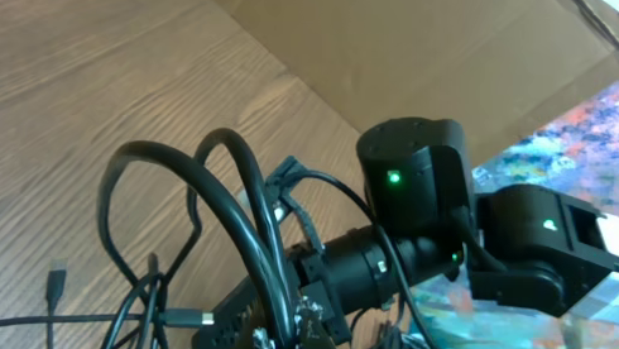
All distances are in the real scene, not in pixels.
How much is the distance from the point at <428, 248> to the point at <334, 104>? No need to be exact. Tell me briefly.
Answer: ~62 cm
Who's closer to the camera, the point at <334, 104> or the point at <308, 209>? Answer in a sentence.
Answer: That's the point at <308, 209>.
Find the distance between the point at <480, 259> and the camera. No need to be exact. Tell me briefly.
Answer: Estimated at 27 cm.
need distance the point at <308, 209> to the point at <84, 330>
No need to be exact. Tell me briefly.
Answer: Around 37 cm.
